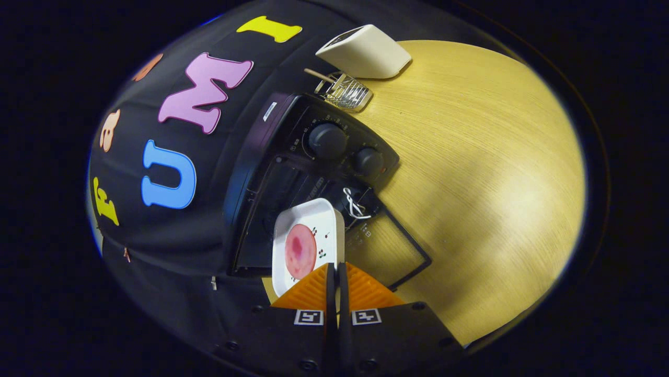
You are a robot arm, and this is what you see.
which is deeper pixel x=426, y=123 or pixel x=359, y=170 pixel x=426, y=123
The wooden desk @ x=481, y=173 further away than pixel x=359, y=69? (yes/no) No.
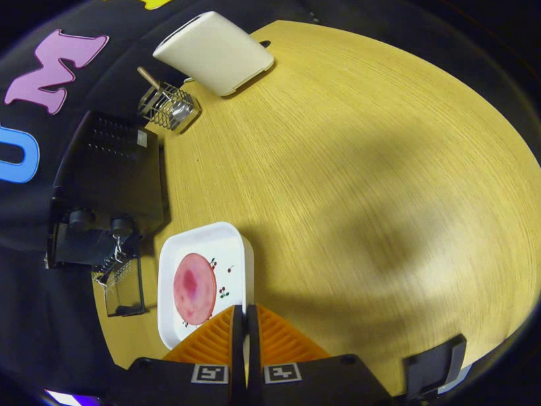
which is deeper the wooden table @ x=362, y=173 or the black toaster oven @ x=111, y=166 black toaster oven
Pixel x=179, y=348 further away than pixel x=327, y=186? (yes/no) No.
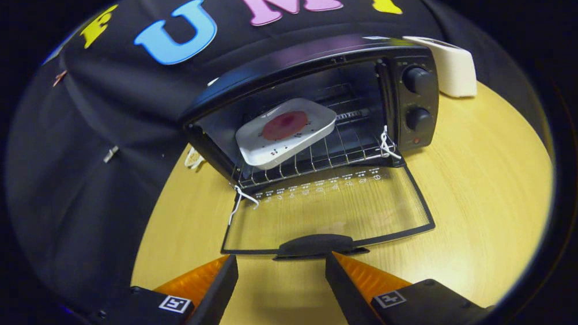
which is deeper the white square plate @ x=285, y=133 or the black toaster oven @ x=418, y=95 white square plate
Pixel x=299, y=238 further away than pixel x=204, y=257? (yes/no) No.
